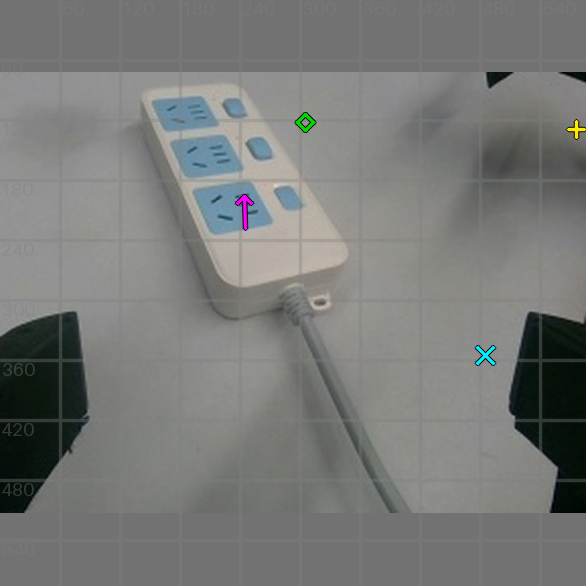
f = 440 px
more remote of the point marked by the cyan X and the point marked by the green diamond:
the point marked by the green diamond
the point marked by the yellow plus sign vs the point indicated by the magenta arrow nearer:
the point indicated by the magenta arrow
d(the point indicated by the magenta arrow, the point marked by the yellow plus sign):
13.4 inches
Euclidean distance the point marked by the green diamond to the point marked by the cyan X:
8.3 inches
